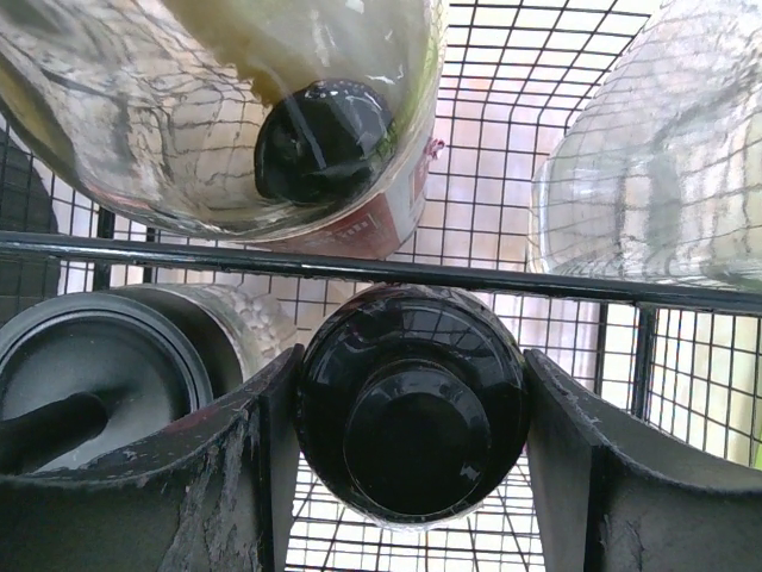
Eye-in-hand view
### Spin the picture a full turn in its own plane. Which side of the black lid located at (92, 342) is the small dark bottle located at (411, 420) on then, left or right?
A) right
B) left
A)

### To drag a cursor across this photo from the black lid to the small dark bottle located at (411, 420), which way would you move the mouse, left or right?
A) right
B) left
A)

